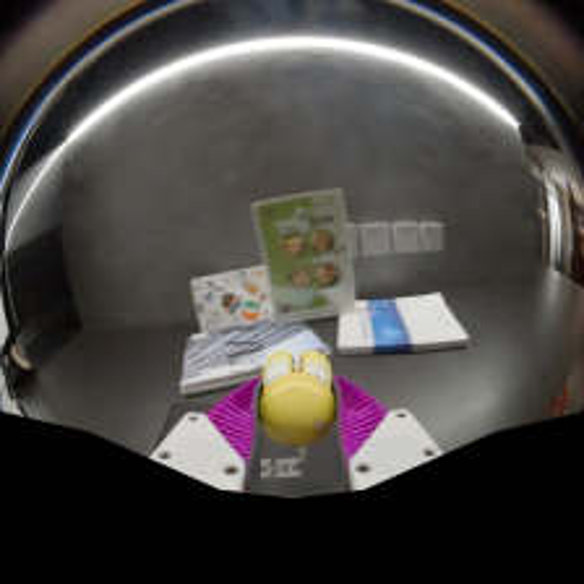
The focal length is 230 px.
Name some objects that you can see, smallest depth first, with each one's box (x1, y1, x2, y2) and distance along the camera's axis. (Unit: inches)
- striped book: [180, 321, 331, 396]; 17.7 in
- blue and white book: [336, 292, 469, 355]; 18.3 in
- green photo frame: [253, 190, 355, 321]; 20.7 in
- white wall socket: [420, 222, 443, 253]; 23.6 in
- white wall socket: [347, 224, 360, 258]; 23.6 in
- white wall socket: [394, 222, 420, 253]; 23.7 in
- white patterned card: [190, 266, 274, 331]; 23.7 in
- white wall socket: [360, 222, 391, 256]; 23.8 in

